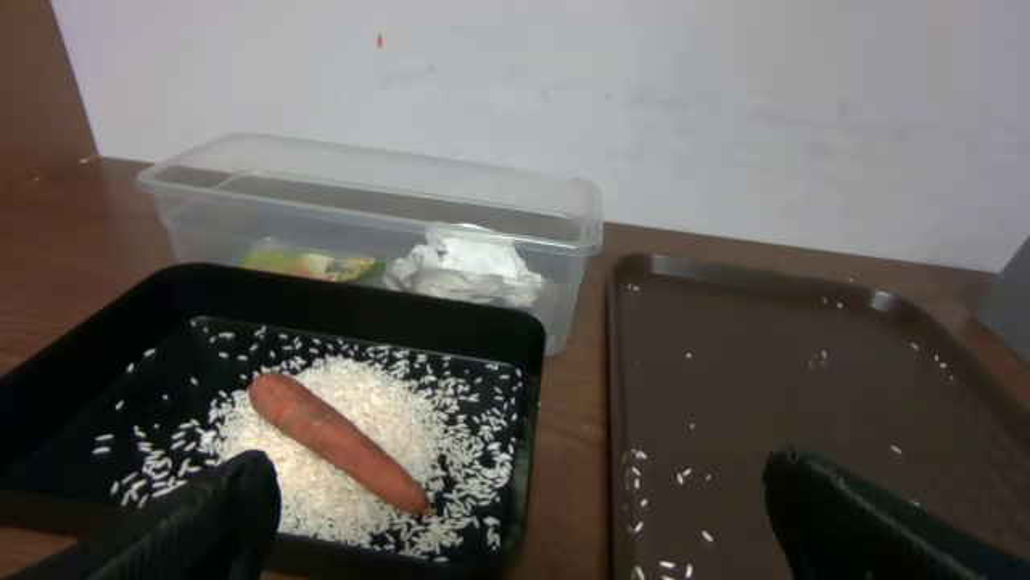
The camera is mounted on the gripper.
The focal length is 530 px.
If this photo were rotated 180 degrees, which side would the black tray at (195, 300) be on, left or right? right
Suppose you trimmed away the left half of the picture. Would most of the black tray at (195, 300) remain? no
